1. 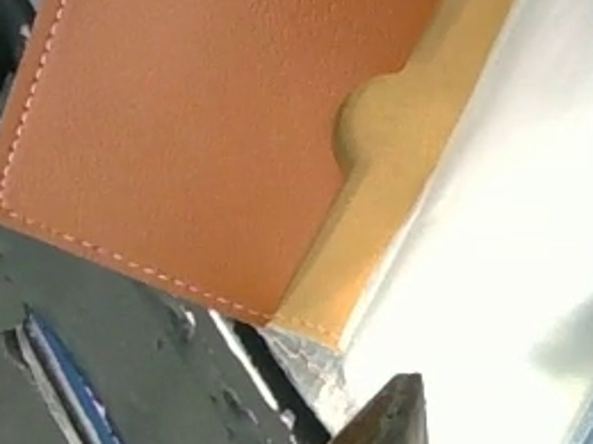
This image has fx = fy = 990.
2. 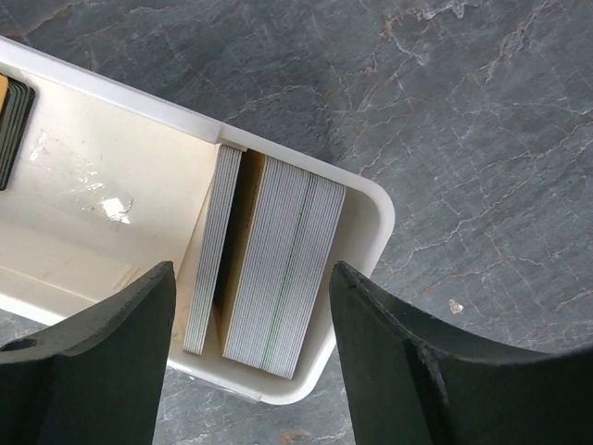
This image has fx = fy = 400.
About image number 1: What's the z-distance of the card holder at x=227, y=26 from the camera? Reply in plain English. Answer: The z-distance from the camera to the card holder at x=227, y=26 is 17.5 centimeters.
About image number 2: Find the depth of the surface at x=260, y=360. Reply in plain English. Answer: The scene depth at the surface at x=260, y=360 is 16.3 centimeters.
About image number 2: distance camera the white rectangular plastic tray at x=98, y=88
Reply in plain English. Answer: From where the picture was taken, the white rectangular plastic tray at x=98, y=88 is about 12.7 centimeters away.
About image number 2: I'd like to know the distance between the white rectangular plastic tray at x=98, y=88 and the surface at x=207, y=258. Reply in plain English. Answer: The Euclidean distance from the white rectangular plastic tray at x=98, y=88 to the surface at x=207, y=258 measures 7.1 centimeters.
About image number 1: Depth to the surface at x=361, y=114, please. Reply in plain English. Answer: The distance from the camera to the surface at x=361, y=114 is 18.2 centimeters.
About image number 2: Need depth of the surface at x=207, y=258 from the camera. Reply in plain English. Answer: The z-distance from the camera to the surface at x=207, y=258 is 15.1 centimeters.
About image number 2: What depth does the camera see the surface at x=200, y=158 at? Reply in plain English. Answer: The range from the camera to the surface at x=200, y=158 is 19.4 centimeters.
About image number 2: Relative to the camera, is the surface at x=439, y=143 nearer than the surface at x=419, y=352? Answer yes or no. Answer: no
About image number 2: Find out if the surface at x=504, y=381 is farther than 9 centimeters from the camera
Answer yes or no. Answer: no
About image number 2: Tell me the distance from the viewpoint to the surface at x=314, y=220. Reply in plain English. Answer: The z-distance from the camera to the surface at x=314, y=220 is 14.8 centimeters.
